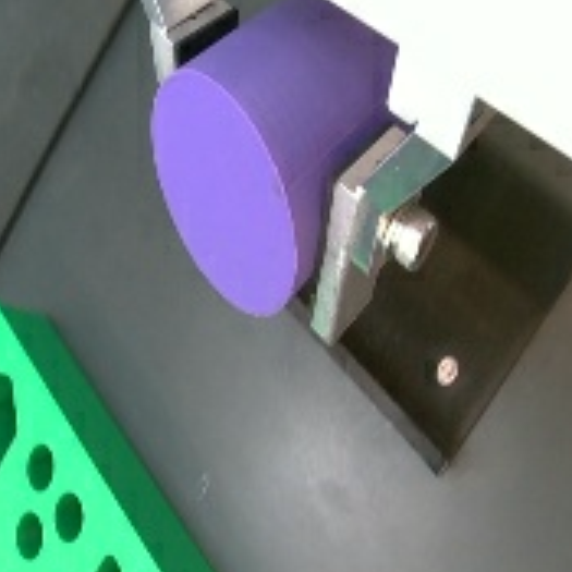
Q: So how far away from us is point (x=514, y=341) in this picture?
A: 0.268 metres
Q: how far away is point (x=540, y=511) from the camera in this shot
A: 0.258 metres
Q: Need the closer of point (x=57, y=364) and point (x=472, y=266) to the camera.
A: point (x=472, y=266)
